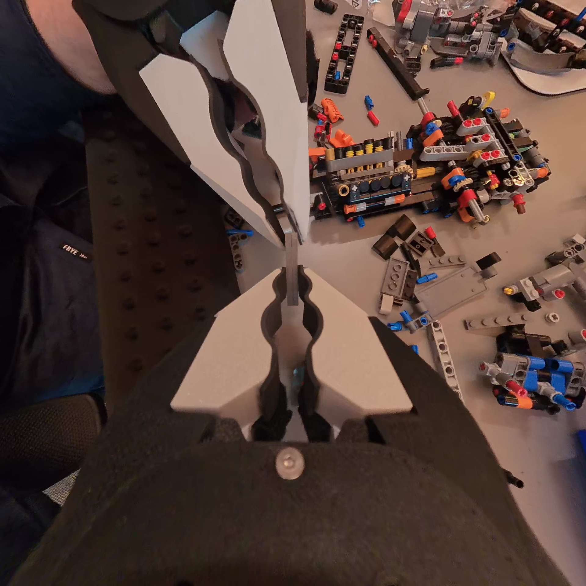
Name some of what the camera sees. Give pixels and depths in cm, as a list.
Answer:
- thin grey plate (292,279): 14.1 cm

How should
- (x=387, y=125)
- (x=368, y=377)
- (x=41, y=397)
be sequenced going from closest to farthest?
1. (x=368, y=377)
2. (x=387, y=125)
3. (x=41, y=397)

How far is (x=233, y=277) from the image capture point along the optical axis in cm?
18.6

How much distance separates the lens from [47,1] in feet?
0.487

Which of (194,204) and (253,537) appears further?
(194,204)

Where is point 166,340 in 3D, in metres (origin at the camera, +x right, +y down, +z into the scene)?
(-0.085, 0.032, 0.166)

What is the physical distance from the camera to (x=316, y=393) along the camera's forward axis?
0.235 ft

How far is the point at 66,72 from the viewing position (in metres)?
0.176

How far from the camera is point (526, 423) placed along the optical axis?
0.170 meters

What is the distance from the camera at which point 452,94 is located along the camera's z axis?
0.815 feet

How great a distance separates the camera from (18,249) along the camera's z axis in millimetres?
268

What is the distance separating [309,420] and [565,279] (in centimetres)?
21.2

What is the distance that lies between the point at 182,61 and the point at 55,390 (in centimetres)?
40.5

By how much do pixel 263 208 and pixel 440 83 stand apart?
0.878 ft

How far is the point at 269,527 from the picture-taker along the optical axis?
41 mm

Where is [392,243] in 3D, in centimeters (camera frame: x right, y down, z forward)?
(8.1, -4.0, 20.1)

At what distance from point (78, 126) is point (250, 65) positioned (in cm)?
31.1

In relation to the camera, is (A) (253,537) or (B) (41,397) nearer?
(A) (253,537)
